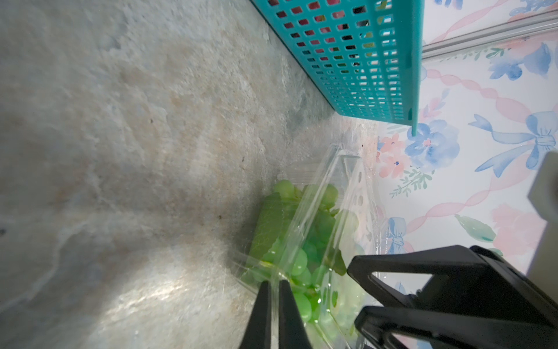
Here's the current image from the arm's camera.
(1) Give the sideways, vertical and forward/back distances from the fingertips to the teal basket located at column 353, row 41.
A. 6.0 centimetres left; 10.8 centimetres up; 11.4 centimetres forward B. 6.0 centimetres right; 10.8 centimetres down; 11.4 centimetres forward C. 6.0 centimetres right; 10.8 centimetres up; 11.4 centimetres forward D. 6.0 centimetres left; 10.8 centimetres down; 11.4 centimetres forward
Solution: C
